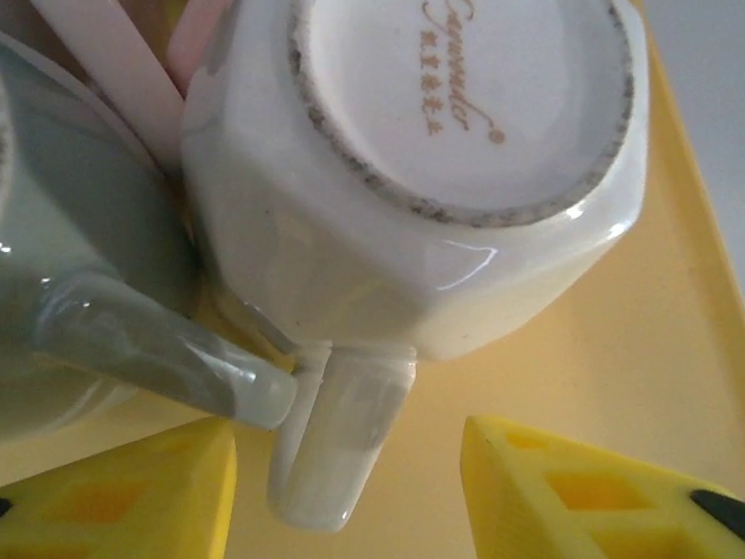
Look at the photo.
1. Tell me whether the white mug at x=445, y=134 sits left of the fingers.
No.
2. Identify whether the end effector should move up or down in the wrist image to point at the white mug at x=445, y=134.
Up.
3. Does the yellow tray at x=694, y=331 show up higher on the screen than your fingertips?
Yes.
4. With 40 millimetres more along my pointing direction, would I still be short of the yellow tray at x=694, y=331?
Yes.
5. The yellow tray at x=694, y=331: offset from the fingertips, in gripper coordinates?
128 millimetres right, 36 millimetres down, 88 millimetres forward.
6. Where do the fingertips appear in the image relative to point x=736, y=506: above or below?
Above.
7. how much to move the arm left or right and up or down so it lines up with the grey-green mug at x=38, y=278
41 millimetres left, 40 millimetres up.
